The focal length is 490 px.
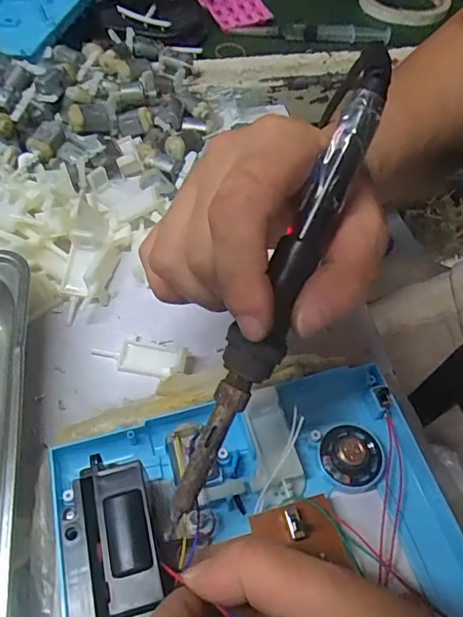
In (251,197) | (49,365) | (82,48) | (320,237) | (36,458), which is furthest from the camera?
(82,48)

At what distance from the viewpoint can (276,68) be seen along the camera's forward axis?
44.9 cm

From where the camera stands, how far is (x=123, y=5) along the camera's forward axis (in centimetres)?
46.9

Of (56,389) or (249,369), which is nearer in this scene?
(249,369)

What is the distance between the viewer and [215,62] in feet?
1.478

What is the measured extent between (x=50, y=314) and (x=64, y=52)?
24.2 centimetres

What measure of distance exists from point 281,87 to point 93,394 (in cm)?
32.3

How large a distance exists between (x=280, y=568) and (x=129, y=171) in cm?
30.5

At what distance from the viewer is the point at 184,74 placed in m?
0.419

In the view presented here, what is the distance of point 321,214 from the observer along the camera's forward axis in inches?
7.07

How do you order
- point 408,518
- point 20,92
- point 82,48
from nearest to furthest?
point 408,518 → point 20,92 → point 82,48

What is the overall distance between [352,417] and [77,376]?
0.157m

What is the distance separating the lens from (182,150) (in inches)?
14.43

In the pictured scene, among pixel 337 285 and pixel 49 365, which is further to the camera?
pixel 49 365

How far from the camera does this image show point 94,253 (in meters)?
0.315

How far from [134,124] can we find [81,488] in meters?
0.294

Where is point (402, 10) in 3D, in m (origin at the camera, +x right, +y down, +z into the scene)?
(0.188, -0.328, 0.536)

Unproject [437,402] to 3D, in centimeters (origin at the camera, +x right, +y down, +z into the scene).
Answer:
(14.3, 6.5, 34.0)

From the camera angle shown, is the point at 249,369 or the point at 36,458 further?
the point at 36,458

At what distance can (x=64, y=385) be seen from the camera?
28.2cm

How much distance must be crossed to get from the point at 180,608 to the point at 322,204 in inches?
5.71

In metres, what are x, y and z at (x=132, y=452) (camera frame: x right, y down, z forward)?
(-0.046, 0.067, 0.228)

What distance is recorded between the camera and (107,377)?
0.286m
